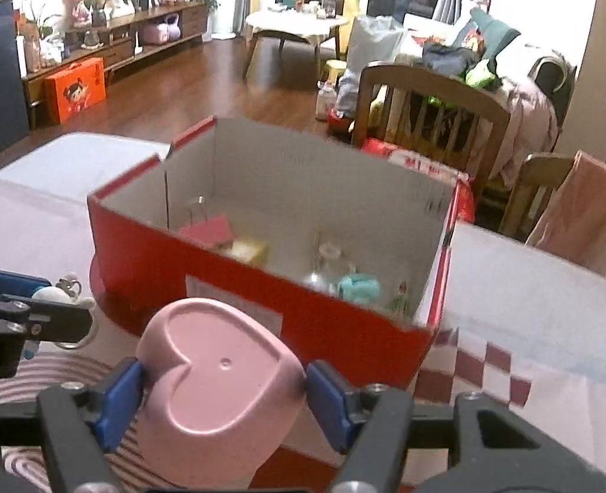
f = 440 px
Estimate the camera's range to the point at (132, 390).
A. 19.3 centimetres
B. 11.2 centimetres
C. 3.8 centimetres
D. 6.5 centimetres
B. 11.2 centimetres
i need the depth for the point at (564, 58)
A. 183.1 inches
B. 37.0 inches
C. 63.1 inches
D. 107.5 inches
C. 63.1 inches
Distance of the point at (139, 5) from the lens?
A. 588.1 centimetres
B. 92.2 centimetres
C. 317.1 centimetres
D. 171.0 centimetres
C. 317.1 centimetres
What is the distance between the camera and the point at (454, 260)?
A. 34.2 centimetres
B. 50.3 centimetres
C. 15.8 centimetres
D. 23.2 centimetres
B. 50.3 centimetres
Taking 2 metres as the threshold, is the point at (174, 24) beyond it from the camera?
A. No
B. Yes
B. Yes
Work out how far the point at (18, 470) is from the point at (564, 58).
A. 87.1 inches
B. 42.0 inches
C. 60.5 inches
A. 87.1 inches
